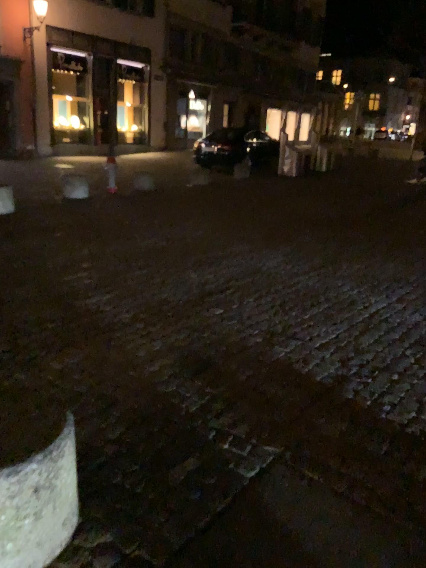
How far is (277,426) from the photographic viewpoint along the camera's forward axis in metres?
2.27

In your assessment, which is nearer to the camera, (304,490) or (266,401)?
(304,490)

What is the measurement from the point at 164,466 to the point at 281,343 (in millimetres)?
1373

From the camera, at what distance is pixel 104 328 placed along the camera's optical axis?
10.6 feet

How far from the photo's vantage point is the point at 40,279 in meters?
4.13

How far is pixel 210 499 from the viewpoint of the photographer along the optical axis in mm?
1811

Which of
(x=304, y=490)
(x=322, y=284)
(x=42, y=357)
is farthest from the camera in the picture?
(x=322, y=284)

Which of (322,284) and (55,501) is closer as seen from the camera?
(55,501)

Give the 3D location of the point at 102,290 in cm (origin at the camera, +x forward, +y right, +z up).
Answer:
(394, -91, -11)

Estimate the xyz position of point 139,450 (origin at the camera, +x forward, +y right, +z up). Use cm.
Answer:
(205, -31, -74)

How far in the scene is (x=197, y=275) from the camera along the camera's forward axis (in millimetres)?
4414

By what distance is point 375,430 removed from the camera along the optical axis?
2.27m

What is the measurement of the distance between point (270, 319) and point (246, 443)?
1.46m

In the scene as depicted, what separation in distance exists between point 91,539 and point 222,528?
0.45 m

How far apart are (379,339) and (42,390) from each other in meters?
2.25

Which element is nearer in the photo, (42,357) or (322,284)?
(42,357)

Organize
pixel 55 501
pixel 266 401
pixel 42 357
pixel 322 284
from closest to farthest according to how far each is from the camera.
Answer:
pixel 55 501
pixel 266 401
pixel 42 357
pixel 322 284

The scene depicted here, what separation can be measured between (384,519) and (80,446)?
1.25 metres

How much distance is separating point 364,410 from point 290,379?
0.44m

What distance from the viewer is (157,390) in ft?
8.27

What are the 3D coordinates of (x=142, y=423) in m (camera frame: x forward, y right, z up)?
(2.22, -0.33, -0.68)

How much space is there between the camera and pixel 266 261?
491 cm

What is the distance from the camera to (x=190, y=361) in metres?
2.85
